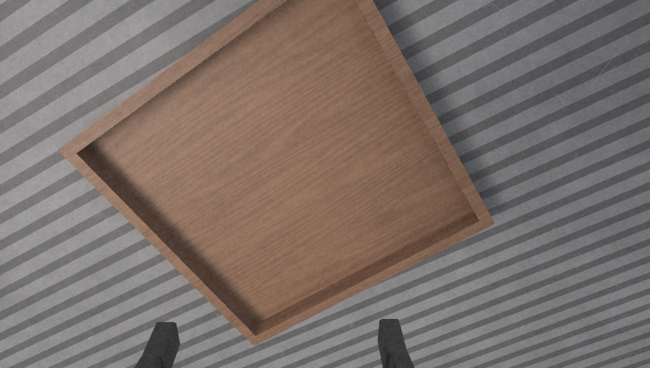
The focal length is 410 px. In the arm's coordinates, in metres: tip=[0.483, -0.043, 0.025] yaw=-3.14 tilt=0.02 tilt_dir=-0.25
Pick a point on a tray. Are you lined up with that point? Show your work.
Tray: pixel (284, 163)
Where the gripper would land: (296, 185)
Gap right in the image ≈ -0.006 m
Gap up in the image ≈ 0.014 m
Image right, in the arm's axes = (cos(yaw), sin(yaw)) = (cos(-3.14), sin(-3.14)) = (-1.000, -0.002)
Image up, in the arm's axes = (-sin(yaw), cos(yaw)) = (0.002, -1.000)
Move = gap right · image right + gap up · image up = -0.006 · (-1.000, -0.002) + 0.014 · (0.002, -1.000) = (0.006, -0.014) m
Target = tip + move = (0.483, -0.043) + (0.006, -0.014) = (0.489, -0.057) m
Length of the move = √(0.006² + (-0.014)²) = 0.015 m
Lined up (within 0.02 m)? 0.015 < 0.02, so yes
